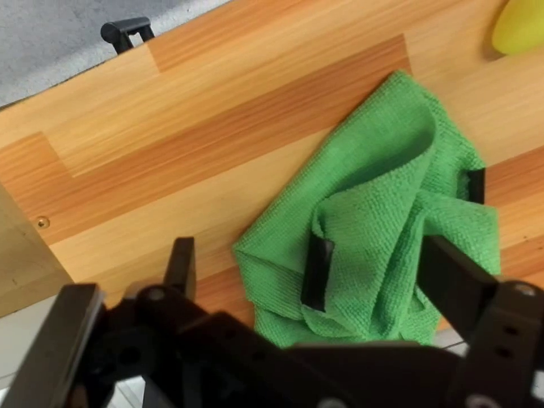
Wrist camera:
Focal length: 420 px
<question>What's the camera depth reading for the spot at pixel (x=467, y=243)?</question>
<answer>9.2 inches</answer>
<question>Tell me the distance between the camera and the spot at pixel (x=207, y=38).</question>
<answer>7.9 inches</answer>
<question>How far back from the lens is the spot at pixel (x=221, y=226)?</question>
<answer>9.7 inches</answer>
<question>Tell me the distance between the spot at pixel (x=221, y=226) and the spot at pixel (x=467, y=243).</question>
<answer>5.3 inches</answer>
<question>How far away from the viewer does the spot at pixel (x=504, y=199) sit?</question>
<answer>10.3 inches</answer>
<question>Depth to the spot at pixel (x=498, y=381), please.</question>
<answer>3.0 inches</answer>
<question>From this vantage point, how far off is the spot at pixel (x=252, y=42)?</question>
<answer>8.0 inches</answer>
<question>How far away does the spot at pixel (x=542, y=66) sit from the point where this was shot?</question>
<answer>9.0 inches</answer>
